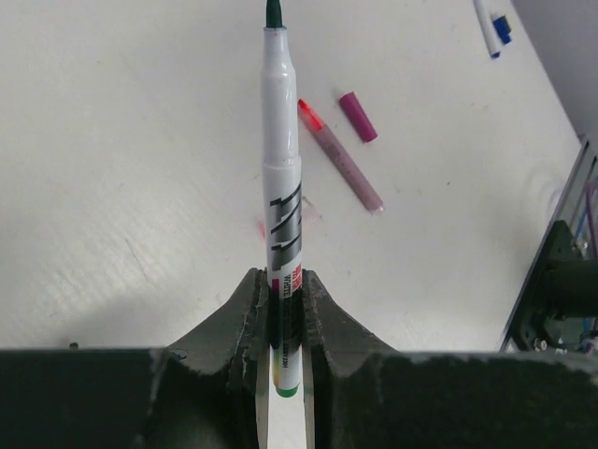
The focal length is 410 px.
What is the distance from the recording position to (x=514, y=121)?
1.623 feet

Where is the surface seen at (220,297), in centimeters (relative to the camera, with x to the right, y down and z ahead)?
(-4.5, 4.2, 23.4)

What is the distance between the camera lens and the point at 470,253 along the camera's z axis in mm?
391

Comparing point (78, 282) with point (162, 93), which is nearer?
point (78, 282)

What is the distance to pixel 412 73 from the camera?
1.264 feet

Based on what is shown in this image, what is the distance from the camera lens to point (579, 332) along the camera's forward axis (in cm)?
48.5

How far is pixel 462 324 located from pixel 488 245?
9.3cm

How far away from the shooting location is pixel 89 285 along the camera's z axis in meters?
0.195

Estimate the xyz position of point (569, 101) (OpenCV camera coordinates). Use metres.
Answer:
(0.402, -0.183, 0.606)

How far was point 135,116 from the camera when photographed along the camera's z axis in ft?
0.733

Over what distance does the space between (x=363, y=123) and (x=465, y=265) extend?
17.0 centimetres

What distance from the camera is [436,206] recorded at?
0.372 meters

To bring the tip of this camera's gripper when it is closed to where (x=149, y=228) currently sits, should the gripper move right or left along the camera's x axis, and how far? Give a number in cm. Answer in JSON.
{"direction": "left", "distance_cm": 7.6}

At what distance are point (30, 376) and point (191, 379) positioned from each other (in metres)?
0.014

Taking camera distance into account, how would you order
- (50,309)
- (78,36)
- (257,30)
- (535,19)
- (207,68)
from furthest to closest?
1. (535,19)
2. (257,30)
3. (207,68)
4. (78,36)
5. (50,309)

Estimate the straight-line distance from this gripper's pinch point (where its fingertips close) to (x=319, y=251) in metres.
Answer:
0.134

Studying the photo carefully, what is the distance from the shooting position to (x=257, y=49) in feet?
0.923

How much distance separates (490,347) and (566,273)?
13.9cm

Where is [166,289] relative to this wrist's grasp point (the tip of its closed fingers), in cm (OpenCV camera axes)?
(-6.7, 1.5, 6.8)

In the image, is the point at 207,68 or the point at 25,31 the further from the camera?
the point at 207,68

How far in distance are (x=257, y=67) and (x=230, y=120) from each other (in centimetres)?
4.8

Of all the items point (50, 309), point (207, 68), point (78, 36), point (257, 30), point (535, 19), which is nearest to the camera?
point (50, 309)

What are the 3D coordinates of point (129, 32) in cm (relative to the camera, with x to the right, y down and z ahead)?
(-9.7, -11.0, 23.0)

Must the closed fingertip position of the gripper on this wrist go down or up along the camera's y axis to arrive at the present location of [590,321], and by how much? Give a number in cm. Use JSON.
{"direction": "down", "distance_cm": 10.1}

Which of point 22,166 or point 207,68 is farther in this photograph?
point 207,68

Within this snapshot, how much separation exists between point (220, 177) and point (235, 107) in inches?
1.98

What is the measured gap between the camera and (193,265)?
228 millimetres
